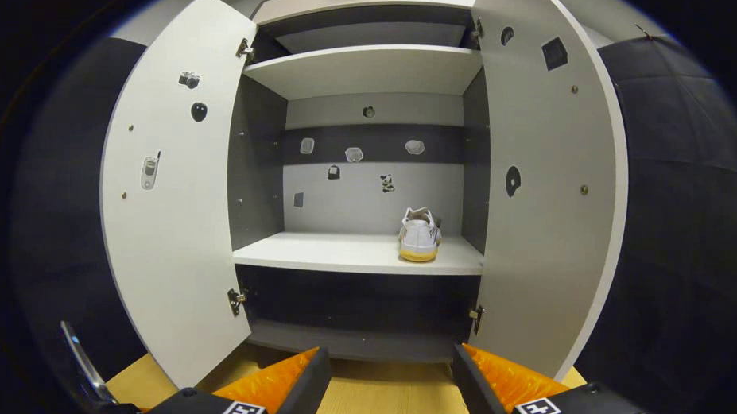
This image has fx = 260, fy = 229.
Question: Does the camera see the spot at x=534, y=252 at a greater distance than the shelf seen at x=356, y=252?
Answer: no

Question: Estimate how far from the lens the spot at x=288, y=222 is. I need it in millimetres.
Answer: ~716 mm

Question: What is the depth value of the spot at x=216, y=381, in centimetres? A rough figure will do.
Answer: ~38 cm

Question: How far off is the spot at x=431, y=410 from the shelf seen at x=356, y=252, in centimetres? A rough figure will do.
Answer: ~41 cm

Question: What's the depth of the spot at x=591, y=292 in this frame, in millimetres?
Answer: ~119 mm

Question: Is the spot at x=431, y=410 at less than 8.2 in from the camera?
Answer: no

